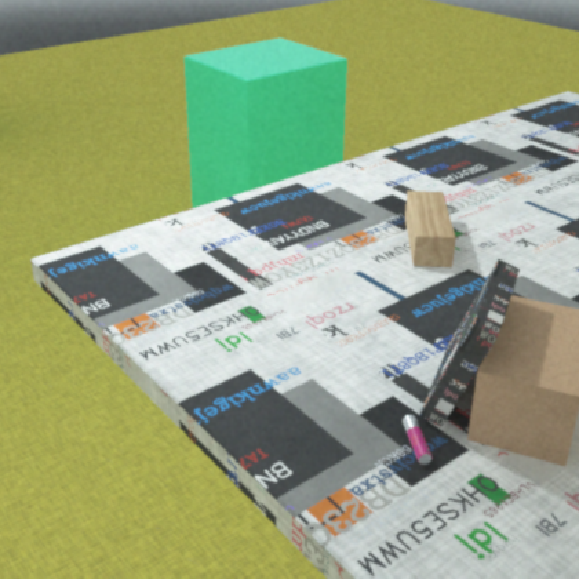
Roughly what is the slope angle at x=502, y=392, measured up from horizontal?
90 deg

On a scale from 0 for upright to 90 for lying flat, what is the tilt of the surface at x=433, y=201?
90 deg

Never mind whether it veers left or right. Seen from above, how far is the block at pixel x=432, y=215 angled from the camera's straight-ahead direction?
3 deg

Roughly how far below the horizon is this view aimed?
31 deg

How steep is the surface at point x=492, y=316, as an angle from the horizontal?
18 deg

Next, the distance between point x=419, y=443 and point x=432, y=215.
0.340 m

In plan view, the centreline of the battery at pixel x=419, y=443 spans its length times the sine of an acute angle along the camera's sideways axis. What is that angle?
9 deg

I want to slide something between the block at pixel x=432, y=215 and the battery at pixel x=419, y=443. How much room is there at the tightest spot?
0.253 m

